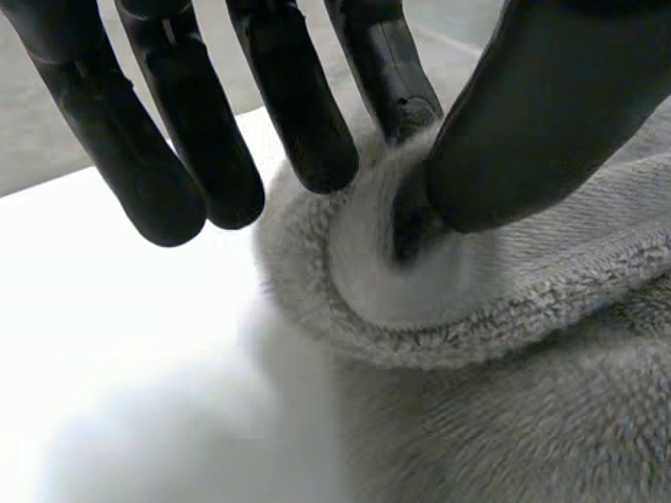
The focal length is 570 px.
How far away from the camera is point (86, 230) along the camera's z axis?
0.440m

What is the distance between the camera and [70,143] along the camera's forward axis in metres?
0.602

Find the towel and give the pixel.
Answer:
[448,275]

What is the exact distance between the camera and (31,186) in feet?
1.915

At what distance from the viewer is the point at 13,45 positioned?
545mm

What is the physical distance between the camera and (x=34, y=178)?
585mm

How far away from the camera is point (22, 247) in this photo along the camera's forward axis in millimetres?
428
